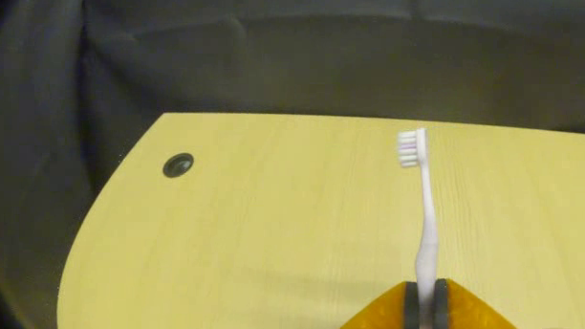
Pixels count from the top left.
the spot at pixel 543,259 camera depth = 9.7in.
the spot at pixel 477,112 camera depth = 17.8in.
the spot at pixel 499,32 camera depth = 13.7in.
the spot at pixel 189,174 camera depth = 18.2in.
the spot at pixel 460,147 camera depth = 16.5in.
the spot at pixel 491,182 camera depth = 13.9in.
